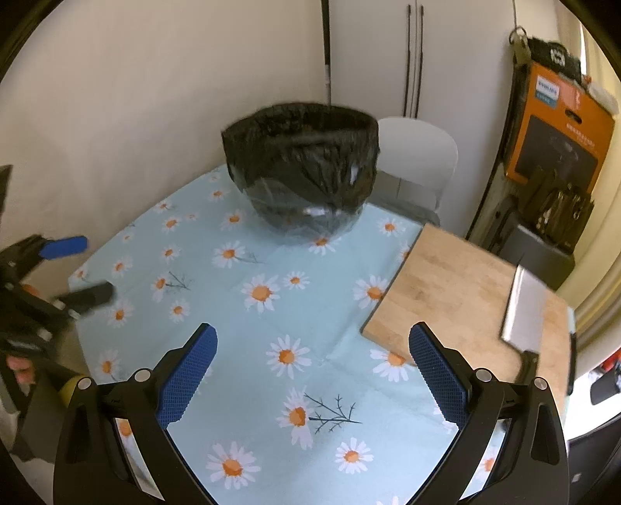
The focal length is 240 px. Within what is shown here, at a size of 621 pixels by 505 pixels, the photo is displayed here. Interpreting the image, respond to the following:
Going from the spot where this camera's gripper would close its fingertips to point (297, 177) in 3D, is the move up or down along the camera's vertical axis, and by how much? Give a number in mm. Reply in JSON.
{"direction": "up", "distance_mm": 134}

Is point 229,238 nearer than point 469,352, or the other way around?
point 469,352

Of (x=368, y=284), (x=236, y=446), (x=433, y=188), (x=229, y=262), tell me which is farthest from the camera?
(x=433, y=188)

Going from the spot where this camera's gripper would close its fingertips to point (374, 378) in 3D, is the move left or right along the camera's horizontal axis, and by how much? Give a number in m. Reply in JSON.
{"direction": "right", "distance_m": 0.074}

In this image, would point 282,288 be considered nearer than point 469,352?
No

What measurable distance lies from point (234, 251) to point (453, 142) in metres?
0.86

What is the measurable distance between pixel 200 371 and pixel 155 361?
0.25 m

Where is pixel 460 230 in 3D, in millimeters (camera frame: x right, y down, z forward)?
(910, -171, 1228)

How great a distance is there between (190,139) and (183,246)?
36.8 cm

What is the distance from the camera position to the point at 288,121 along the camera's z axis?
0.42m

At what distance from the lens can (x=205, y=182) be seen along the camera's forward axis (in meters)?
0.59

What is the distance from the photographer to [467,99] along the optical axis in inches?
29.73

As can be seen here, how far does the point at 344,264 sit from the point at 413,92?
1111 millimetres

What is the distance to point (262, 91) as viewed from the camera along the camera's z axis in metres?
0.68

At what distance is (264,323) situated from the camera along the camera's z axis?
30.0 centimetres

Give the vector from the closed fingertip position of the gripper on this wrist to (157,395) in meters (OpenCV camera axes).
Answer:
(-0.051, 0.008, -0.072)

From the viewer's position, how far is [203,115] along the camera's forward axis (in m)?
0.56

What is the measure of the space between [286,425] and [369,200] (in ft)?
3.03

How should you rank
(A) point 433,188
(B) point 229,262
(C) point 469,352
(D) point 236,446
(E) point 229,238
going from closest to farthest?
(D) point 236,446, (C) point 469,352, (B) point 229,262, (E) point 229,238, (A) point 433,188

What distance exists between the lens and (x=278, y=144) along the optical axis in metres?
0.25

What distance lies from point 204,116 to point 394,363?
29.40 inches

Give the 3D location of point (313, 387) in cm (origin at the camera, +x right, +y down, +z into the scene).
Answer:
(0.5, 14.4, 24.0)

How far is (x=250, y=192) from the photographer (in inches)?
12.89

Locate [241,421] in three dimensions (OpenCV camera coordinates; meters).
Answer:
(-0.075, 0.179, 0.212)

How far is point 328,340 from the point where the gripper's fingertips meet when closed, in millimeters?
165

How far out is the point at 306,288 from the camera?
33.6cm

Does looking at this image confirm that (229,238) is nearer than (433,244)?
No
